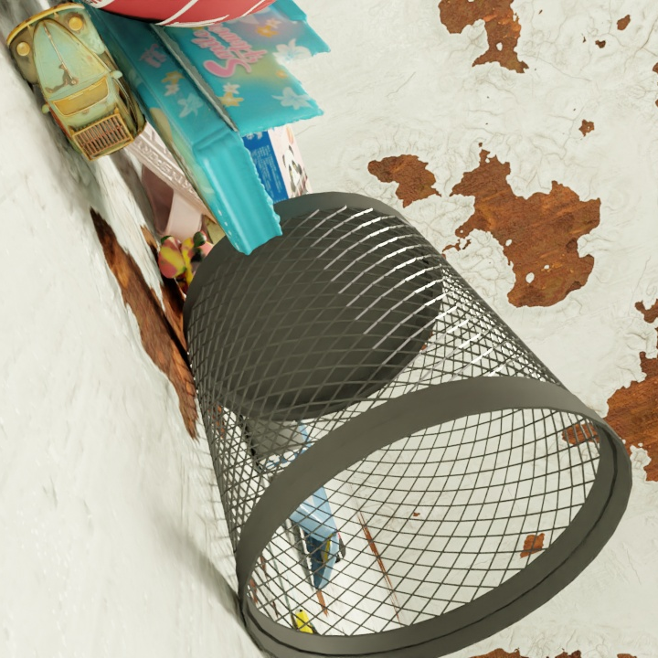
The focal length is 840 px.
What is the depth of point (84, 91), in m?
0.438
